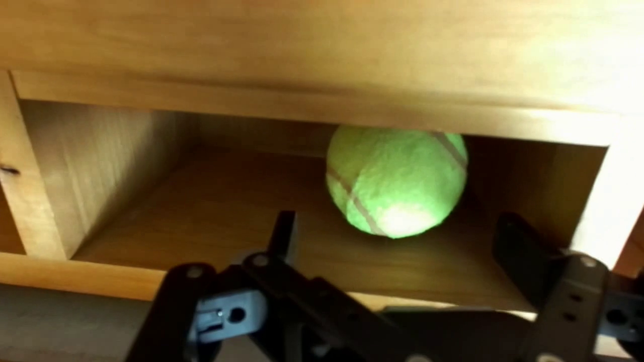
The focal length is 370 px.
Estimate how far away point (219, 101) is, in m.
0.12
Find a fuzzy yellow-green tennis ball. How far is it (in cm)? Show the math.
Position in the image: (396, 169)
Edge pixels: (326, 179), (463, 188)
Size in pixels = sqrt((463 - 326)**2 + (188 - 179)**2) = 137 px
Actual size ~ 6.3 cm
Depth = focal length * actual size / size in pixels = 370 * 6.3 / 137 = 17.0 cm
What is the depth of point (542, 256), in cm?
12.6
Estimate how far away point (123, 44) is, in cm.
10.9
